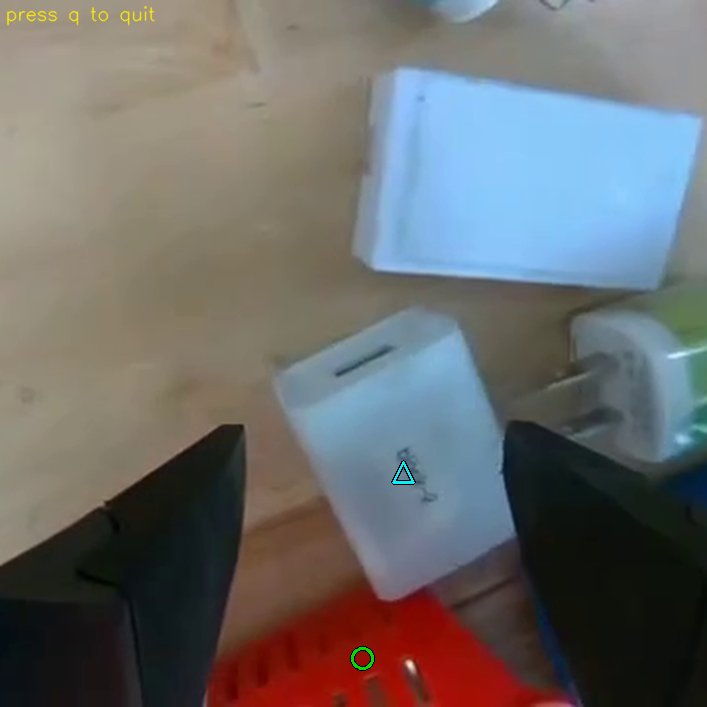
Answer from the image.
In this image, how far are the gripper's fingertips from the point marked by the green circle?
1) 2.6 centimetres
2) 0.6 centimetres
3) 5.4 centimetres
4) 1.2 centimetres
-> 3)
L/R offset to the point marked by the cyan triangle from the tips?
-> 0.4 centimetres to the right
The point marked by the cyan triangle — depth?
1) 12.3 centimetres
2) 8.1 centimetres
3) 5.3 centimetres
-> 1)
